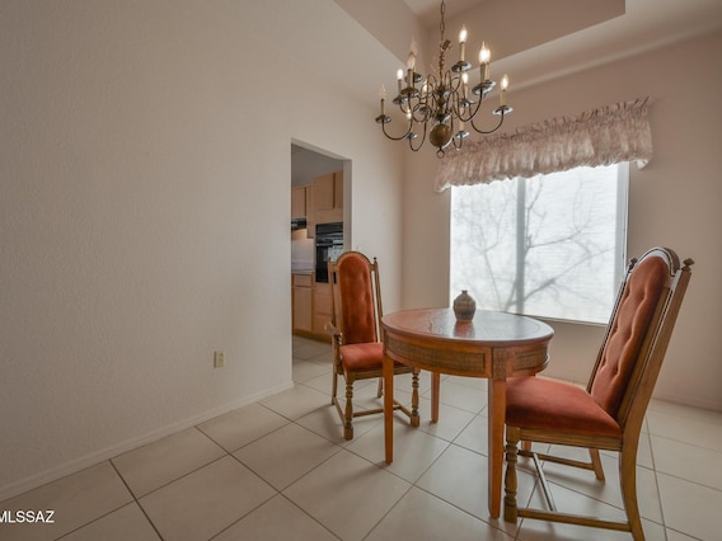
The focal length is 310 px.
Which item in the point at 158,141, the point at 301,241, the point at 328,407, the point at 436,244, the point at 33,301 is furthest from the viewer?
the point at 301,241

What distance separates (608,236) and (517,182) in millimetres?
901

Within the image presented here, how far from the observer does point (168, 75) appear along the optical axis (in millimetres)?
1816

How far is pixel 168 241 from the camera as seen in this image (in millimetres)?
1845

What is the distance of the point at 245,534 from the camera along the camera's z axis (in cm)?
121

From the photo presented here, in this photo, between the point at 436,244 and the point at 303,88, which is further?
the point at 436,244

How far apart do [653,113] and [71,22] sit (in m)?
3.85

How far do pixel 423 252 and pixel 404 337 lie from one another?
236cm

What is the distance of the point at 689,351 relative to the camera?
7.94 feet

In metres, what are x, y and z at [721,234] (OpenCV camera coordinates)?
(2.58, -0.26, 2.29)

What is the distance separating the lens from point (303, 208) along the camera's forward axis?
4230mm

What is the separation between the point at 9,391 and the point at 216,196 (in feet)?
4.69

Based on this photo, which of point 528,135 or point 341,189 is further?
point 341,189

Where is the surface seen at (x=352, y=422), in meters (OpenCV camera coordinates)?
(-0.06, 1.02, 2.06)

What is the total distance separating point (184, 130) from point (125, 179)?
489 mm

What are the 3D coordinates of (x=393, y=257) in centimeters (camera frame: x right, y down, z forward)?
(38, -16, 375)

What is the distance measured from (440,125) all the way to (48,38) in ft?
6.45

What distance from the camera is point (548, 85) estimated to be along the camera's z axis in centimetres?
286

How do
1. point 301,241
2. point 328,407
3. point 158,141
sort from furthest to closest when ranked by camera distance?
point 301,241
point 328,407
point 158,141

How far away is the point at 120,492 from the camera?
1396mm

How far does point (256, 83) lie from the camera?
2.26 m

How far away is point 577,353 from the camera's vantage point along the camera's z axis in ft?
9.28

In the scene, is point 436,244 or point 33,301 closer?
point 33,301
